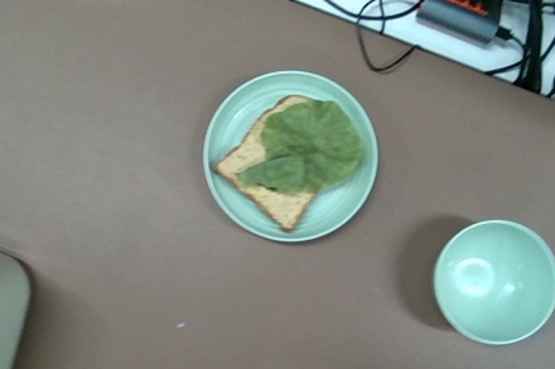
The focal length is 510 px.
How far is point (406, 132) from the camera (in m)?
0.619
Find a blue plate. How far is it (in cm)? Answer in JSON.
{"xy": [338, 202], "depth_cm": 60.3}
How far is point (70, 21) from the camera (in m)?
0.628
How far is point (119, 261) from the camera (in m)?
0.610
